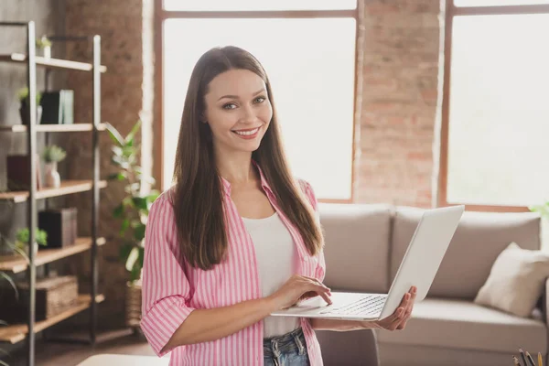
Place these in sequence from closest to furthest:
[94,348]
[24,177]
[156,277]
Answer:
[156,277] → [24,177] → [94,348]

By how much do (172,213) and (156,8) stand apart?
13.3ft

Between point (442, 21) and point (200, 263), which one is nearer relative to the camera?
point (200, 263)

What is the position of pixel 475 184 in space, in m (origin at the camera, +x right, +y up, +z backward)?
(1.42, -0.01, -4.92)

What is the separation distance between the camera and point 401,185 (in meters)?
4.80

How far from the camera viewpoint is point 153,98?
17.2ft

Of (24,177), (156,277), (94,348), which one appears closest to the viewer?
(156,277)

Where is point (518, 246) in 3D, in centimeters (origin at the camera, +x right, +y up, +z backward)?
(148, -39, -421)

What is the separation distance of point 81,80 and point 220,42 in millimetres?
1054

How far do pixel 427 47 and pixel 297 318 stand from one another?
3555 millimetres

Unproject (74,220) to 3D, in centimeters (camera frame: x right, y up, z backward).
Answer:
(-129, -24, -446)

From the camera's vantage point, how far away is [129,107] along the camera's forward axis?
5066 millimetres

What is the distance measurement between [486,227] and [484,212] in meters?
0.25

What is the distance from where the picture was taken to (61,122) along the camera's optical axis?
4.32m

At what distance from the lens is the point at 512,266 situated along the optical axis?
3.92 metres

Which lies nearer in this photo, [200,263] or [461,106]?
[200,263]

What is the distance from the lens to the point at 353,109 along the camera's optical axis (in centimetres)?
507

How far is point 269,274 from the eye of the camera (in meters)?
1.52

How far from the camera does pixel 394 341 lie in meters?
3.82

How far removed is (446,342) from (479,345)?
177 mm

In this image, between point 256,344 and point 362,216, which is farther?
point 362,216

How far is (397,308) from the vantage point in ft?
4.90

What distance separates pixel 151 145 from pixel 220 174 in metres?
3.75
